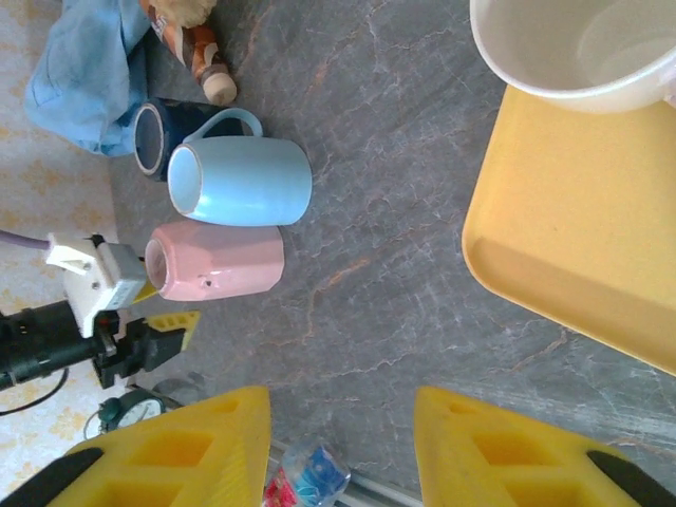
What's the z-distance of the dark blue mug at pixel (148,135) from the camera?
The camera is 412 mm from the dark blue mug at pixel (148,135).
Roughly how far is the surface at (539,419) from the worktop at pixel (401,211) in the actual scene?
Close to 168 mm.
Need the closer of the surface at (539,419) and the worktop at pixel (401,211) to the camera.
It looks like the surface at (539,419) is nearer.
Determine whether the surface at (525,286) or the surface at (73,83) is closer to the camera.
Looks like the surface at (525,286).
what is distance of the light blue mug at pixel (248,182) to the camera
About 335 mm from the camera.
